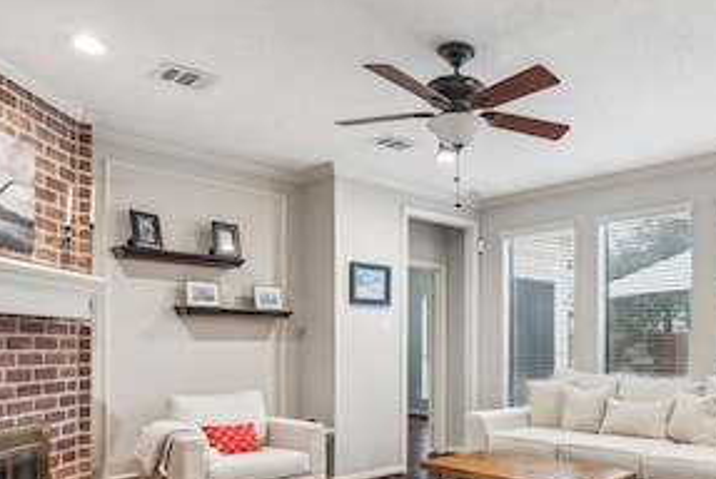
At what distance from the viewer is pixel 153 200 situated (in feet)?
17.1

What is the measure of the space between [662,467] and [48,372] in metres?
3.72

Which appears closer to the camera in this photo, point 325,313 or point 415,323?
point 325,313

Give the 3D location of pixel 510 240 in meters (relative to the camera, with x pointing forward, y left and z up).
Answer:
(6.36, -1.54, -0.02)

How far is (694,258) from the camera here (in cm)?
473

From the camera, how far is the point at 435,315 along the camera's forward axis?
270 inches

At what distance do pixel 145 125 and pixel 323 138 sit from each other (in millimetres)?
1146

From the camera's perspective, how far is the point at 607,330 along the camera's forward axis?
17.6 feet

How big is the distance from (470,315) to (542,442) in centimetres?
234

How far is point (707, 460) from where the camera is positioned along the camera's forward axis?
3352 millimetres

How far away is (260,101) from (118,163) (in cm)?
136

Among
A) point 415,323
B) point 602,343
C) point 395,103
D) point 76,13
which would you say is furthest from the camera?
point 415,323

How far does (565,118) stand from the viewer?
4143mm

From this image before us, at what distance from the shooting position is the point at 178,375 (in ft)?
16.8

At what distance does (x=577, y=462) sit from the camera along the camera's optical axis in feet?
12.9

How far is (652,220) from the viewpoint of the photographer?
5.18 meters

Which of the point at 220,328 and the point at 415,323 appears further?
the point at 415,323

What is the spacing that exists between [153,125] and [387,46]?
214 centimetres

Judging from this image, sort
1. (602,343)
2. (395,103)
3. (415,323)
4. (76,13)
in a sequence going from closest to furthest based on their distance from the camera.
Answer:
(76,13), (395,103), (602,343), (415,323)

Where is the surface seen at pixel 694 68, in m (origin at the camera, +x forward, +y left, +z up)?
(3.32, -1.78, 0.90)

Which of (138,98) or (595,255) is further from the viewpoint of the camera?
(595,255)

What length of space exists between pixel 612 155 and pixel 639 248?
88cm

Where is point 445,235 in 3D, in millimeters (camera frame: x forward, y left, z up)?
(7006, -982, 15)
